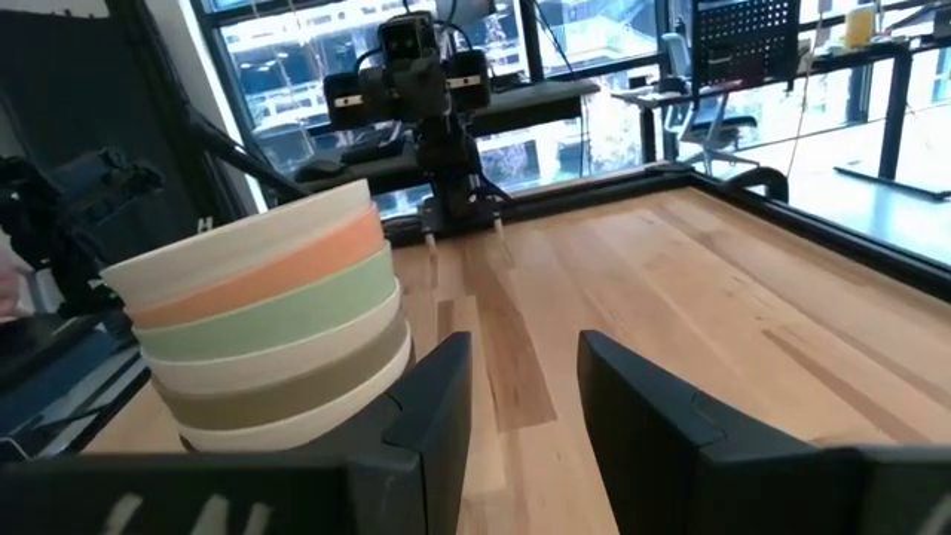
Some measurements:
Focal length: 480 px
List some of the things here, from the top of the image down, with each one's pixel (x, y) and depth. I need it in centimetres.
1. yellow cup: [859, 23], 240.5 cm
2. black pegboard panel: [749, 40], 214.1 cm
3. office chair: [709, 125], 338.4 cm
4. black desk: [890, 164], 283.6 cm
5. stacked colorful bowl: [271, 330], 23.3 cm

